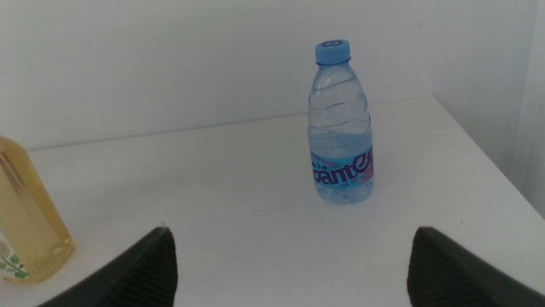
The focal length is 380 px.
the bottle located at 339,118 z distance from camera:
36.7 cm
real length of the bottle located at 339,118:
16.5 cm
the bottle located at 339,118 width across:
6.1 cm
